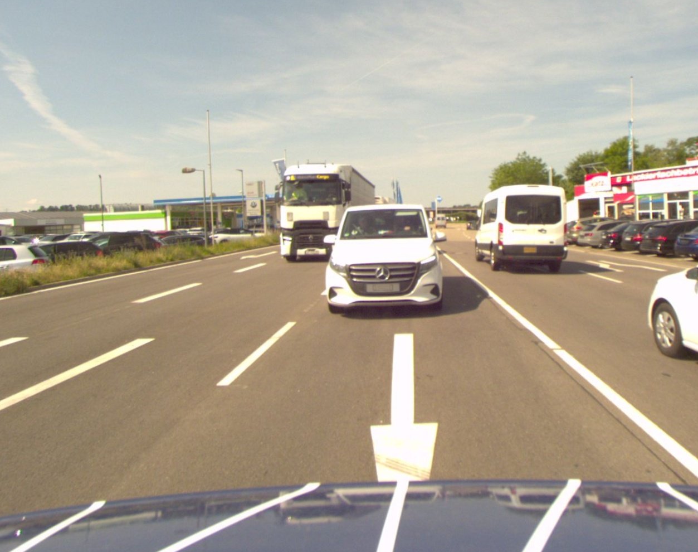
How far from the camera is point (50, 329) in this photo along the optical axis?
30.2 ft

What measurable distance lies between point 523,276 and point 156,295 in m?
9.92

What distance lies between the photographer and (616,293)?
430 inches

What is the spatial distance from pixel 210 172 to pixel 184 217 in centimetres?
5131

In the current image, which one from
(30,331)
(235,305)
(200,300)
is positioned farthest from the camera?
(200,300)

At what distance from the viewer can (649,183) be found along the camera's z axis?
116 ft

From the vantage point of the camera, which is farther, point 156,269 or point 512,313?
point 156,269

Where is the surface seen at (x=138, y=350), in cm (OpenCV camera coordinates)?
(-279, 97, 738)

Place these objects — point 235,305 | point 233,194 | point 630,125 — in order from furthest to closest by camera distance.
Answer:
point 233,194 > point 630,125 > point 235,305

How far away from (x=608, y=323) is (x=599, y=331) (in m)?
0.85

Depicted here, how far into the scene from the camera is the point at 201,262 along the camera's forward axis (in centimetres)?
2207

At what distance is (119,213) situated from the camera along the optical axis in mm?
75010

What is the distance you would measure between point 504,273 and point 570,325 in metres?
5.78

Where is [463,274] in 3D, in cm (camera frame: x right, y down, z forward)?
(351, -5, 1495)

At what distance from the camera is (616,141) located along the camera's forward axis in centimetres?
6116

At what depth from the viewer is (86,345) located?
7785 mm

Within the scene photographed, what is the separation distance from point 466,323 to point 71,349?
569cm

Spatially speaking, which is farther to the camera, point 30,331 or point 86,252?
point 86,252

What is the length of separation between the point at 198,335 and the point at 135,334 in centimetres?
100

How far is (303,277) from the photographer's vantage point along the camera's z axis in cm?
1542

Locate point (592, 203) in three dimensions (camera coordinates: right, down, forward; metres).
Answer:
(30.31, -8.94, 59.13)

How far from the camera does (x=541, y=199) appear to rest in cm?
1239

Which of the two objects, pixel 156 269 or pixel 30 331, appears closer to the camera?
pixel 30 331
